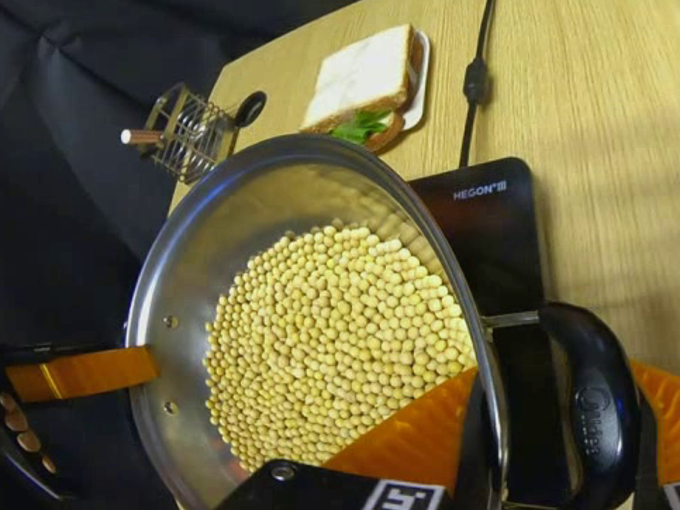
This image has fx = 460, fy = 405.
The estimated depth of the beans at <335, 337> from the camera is 22.9cm.
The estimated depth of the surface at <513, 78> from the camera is 31.3cm.
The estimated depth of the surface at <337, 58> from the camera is 39.7cm.
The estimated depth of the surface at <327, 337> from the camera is 23.3cm.
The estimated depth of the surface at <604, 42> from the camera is 26.7cm.
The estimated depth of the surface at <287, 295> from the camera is 25.9cm.
